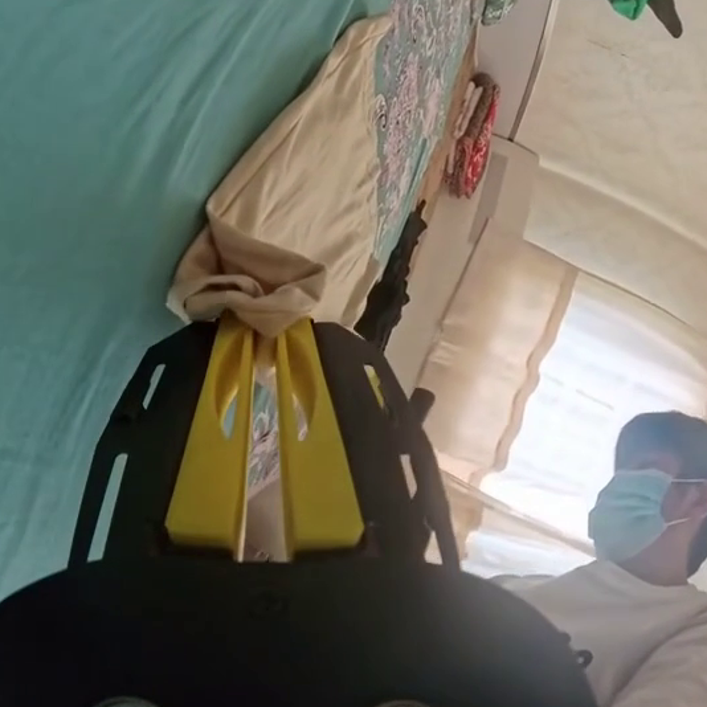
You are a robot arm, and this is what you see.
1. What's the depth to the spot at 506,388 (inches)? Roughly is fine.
It's roughly 70 in from the lens.
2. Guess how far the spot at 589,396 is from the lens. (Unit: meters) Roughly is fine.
I'd estimate 1.75 m.
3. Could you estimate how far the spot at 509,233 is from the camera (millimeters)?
Approximately 1814 mm.
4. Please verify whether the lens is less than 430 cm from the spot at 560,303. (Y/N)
Y
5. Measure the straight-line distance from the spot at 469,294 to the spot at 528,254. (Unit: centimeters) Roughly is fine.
39 cm or so.
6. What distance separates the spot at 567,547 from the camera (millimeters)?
1735 mm, roughly.
